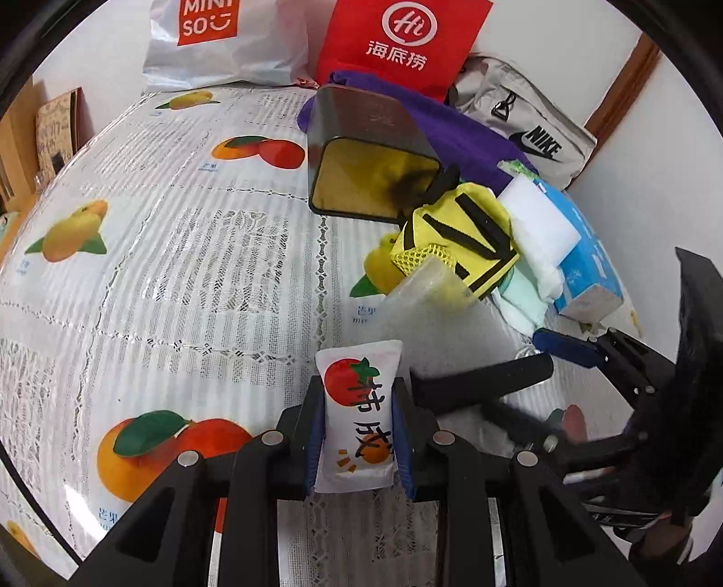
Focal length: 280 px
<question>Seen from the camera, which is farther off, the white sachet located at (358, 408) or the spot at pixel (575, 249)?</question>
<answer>The spot at pixel (575, 249).</answer>
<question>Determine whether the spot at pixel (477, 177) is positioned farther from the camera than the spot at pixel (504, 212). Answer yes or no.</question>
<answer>Yes.</answer>
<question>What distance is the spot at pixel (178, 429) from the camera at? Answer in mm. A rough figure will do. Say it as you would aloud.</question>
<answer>Ninety-one millimetres.</answer>
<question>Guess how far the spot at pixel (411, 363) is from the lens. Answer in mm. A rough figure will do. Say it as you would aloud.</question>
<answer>One hundred forty-two millimetres.</answer>
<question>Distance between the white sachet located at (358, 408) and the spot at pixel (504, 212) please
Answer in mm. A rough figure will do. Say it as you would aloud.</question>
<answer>One hundred seventy-one millimetres.</answer>
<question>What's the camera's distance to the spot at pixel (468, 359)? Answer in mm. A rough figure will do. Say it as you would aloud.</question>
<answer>One hundred fifty-six millimetres.</answer>
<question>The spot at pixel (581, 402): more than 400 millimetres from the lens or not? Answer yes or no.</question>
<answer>No.</answer>
